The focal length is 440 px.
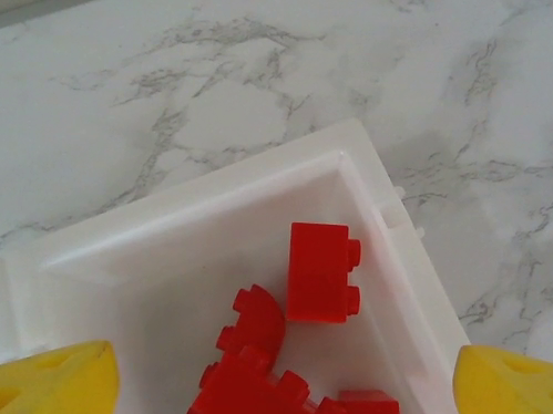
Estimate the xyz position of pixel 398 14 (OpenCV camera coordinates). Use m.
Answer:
(0.069, -0.109, 0.243)

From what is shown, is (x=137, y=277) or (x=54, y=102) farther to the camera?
(x=54, y=102)

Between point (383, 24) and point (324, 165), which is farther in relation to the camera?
point (383, 24)

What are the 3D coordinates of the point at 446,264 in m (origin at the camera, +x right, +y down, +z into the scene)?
(0.080, 0.027, 0.204)

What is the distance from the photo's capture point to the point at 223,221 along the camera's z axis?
0.149m

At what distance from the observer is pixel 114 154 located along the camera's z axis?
0.229 metres

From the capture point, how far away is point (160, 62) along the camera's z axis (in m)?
0.243

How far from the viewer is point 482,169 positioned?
21.6 centimetres

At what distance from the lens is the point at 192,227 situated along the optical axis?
0.142 metres

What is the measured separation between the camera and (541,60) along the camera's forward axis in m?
0.231

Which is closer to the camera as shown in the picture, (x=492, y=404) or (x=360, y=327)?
(x=492, y=404)

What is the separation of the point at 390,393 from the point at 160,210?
128mm

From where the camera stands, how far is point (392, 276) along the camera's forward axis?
135mm

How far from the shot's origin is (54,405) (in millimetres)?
71

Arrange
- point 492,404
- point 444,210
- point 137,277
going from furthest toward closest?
1. point 444,210
2. point 137,277
3. point 492,404

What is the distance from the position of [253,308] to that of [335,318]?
0.147ft

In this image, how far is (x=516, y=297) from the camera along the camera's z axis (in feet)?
0.651

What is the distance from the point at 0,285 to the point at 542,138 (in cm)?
24.3

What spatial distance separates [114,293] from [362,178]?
0.382ft

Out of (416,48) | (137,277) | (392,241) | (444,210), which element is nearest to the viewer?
(392,241)

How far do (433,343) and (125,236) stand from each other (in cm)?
9.7

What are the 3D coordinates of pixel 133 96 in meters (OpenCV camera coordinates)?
(-0.078, -0.060, 0.238)

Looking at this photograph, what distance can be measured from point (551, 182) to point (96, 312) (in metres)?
0.215
